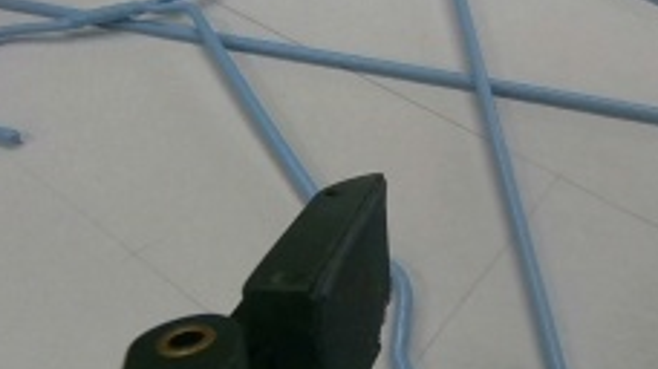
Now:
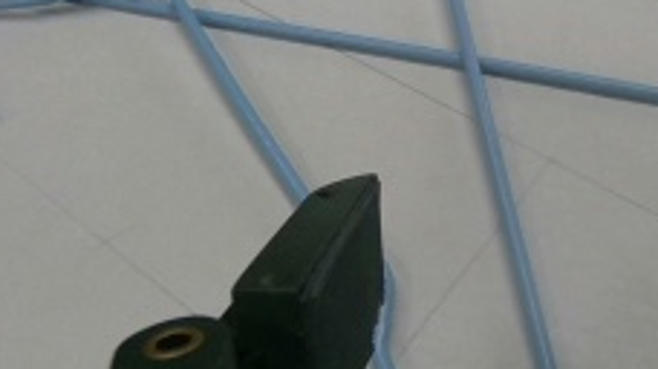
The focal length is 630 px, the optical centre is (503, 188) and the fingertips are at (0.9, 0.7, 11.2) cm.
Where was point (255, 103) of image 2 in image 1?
[277, 122]
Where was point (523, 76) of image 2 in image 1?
[531, 97]
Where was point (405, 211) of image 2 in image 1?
[420, 224]
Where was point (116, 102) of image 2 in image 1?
[144, 121]
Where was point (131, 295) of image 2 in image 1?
[160, 304]
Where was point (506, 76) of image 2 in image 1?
[515, 97]
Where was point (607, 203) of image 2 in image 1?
[612, 216]
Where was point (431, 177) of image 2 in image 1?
[445, 191]
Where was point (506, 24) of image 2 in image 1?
[515, 48]
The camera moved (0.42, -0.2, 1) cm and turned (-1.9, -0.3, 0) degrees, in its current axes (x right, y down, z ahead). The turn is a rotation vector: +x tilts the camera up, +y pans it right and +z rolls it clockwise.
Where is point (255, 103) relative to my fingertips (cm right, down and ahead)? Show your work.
Same point in image 1: (277, 122)
Lens distortion: small
Corrected for the turn = (277, 122) rotated by (1.9, 0.3, 0) degrees = (280, 101)
Disparity in x = 280 - 255 = 25 px
Pixels from centre = 280 - 503 = -223 px
Depth = (focal length × move right - pixels from centre × move ahead) / disparity = (630 × 0.42 - (-223) × 1) / 25 = (264.6 - (-223)) / 25 = 487.6 / 25 = 19.5 cm
Right of the camera = (x - centre x) × depth / focal length = (255 - 503) × 19.5 / 630 = -7.7 cm
Down from the camera = (y - centre y) × depth / focal length = (103 - 188) × 19.5 / 630 = -2.6 cm
From the fingertips = (right, down, depth) - fingertips = (-7.7, -2.6, 19.5) - (0.9, 0.7, 11.2) = (-8.6, -3.3, 8.3) cm
Would the fingertips close on that exact spot? no
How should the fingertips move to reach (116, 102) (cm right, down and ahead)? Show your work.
Same point in image 1: (144, 121)
Lens distortion: small
Corrected for the turn = (144, 121) rotated by (1.9, 0.3, 0) degrees = (147, 100)
Disparity in x = 147 - 116 = 31 px
Pixels from centre = 147 - 503 = -356 px
Depth = (focal length × move right - pixels from centre × move ahead) / disparity = (630 × 0.42 - (-356) × 1) / 31 = (264.6 - (-356)) / 31 = 620.6 / 31 = 20.0 cm
Right of the camera = (x - centre x) × depth / focal length = (116 - 503) × 20.0 / 630 = -12.3 cm
Down from the camera = (y - centre y) × depth / focal length = (102 - 188) × 20.0 / 630 = -2.7 cm
From the fingertips = (right, down, depth) - fingertips = (-12.3, -2.7, 20.0) - (0.9, 0.7, 11.2) = (-13.2, -3.4, 8.8) cm
Would the fingertips close on that exact spot? no
